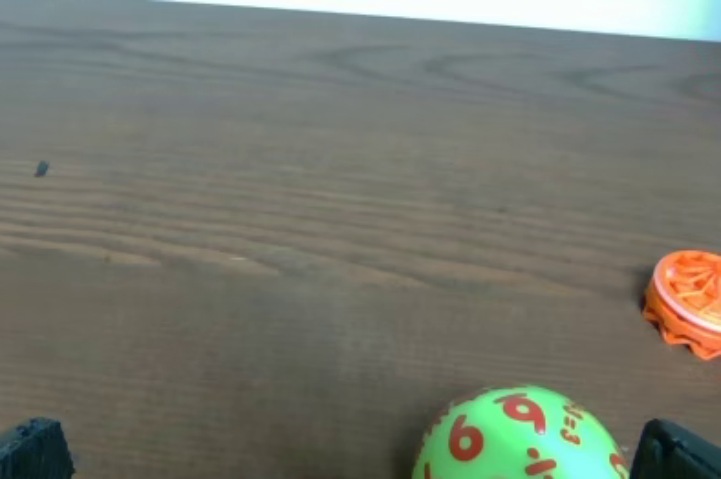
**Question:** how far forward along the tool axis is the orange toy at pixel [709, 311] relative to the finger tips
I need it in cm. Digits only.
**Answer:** 15.1

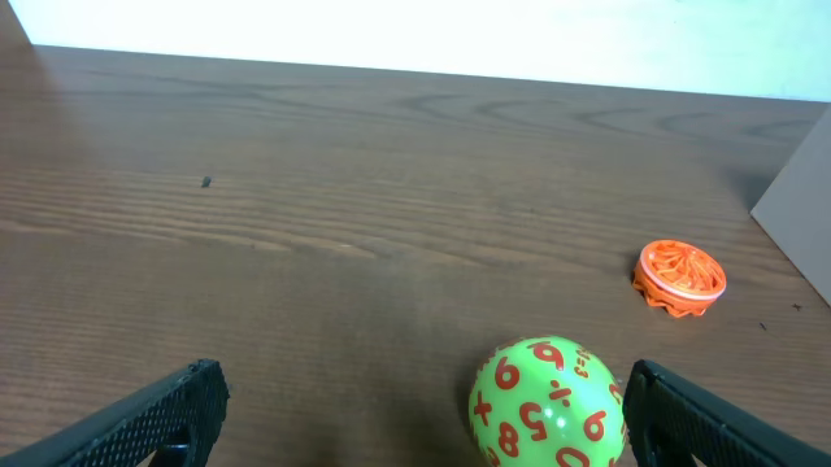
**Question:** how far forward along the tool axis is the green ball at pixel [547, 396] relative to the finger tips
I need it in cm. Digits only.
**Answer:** 4.4

